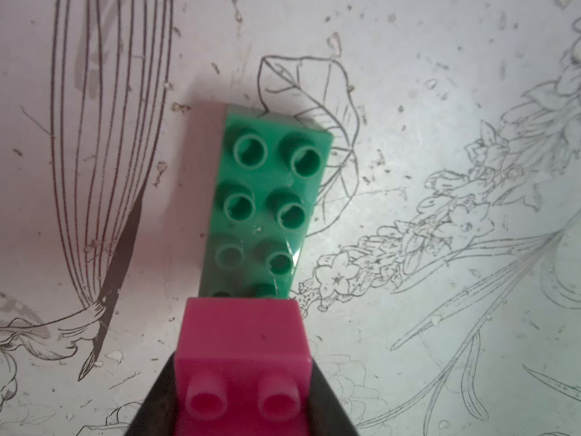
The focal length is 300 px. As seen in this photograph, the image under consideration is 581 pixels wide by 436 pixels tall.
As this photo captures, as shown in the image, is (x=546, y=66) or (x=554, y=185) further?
(x=554, y=185)

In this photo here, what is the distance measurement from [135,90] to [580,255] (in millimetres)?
192

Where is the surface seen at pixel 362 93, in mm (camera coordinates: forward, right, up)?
(105, 23, 39)

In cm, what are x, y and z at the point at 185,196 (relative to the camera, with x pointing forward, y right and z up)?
(10.7, -3.9, 0.7)

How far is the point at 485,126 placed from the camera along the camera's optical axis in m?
0.12

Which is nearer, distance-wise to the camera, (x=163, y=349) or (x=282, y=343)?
(x=282, y=343)

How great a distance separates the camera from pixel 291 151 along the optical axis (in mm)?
88

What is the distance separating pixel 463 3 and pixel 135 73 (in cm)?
10.4

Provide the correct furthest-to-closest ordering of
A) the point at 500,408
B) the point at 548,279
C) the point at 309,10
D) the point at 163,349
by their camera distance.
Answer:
the point at 500,408
the point at 548,279
the point at 163,349
the point at 309,10

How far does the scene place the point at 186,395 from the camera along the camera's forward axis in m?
0.07

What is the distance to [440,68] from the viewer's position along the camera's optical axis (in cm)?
10.7

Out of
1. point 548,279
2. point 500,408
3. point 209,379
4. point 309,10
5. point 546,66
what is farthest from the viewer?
point 500,408

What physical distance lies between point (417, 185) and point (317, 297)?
5.9 centimetres

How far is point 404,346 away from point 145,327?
122 millimetres

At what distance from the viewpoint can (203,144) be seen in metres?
0.10

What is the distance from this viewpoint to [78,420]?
0.479ft

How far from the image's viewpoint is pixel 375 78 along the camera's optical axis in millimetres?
104

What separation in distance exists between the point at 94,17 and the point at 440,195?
0.13m

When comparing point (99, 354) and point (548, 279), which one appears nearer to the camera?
point (99, 354)

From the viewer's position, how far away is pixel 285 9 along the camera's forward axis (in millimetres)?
89

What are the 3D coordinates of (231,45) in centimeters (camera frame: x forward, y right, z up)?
(9.0, -1.9, 5.0)

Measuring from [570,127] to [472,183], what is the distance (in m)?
0.04

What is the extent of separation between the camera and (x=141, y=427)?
0.07 meters
